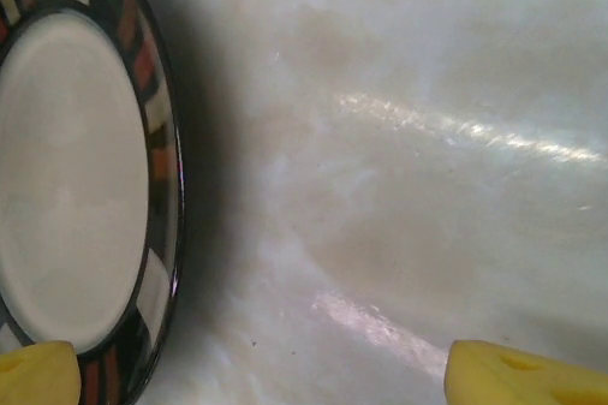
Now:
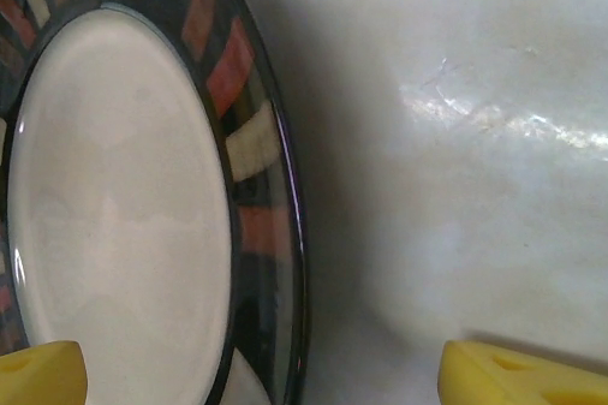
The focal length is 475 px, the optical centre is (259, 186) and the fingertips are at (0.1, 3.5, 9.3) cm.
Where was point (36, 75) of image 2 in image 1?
[7, 63]
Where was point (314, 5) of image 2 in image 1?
[206, 15]
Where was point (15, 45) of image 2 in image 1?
out of view
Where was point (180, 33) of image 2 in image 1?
[116, 35]
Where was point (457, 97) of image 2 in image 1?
[284, 77]
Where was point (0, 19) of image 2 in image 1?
out of view
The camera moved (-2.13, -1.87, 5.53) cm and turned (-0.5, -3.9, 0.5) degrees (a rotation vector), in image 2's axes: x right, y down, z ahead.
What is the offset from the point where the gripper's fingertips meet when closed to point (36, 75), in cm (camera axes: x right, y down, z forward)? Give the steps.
In image 1: (7, 63)
Lens distortion: small, but the point shifts too little to triangulate reliably
Estimated depth: about 20.3 cm
Right of the camera = (x - centre x) * depth / focal length = (36 - 259) * 20.3 / 475 = -9.5 cm
Down from the camera = (y - centre y) * depth / focal length = (75 - 186) * 20.3 / 475 = -4.7 cm
From the fingertips = (right, down, depth) - fingertips = (-9.5, -4.7, 20.3) - (0.1, 3.5, 9.3) = (-9.6, -8.2, 11.0) cm
If I closed now, would that point be between the fingertips? no
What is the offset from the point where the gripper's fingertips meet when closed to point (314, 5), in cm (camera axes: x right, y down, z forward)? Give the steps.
In image 1: (206, 15)
Lens distortion: small
With the camera's turn undone = (206, 15) rotated by (0.5, 3.9, -0.5) degrees = (237, 12)
Parallax in x = 237 - 314 = -77 px
Pixels from centre = 237 - 259 = -22 px
Depth = (focal length * move right - pixels from centre * move ahead) / parallax = (475 * (-2.13) - (-22) * 5.53) / (-77) = (-1011.75 - (-121.66)) / (-77) = -890.09 / (-77) = 11.6 cm
Right of the camera = (x - centre x) * depth / focal length = (314 - 259) * 11.6 / 475 = 1.3 cm
Down from the camera = (y - centre y) * depth / focal length = (5 - 186) * 11.6 / 475 = -4.4 cm
From the fingertips = (right, down, depth) - fingertips = (1.3, -4.4, 11.6) - (0.1, 3.5, 9.3) = (1.2, -7.9, 2.3) cm
If I closed now, would that point be between the fingertips? no
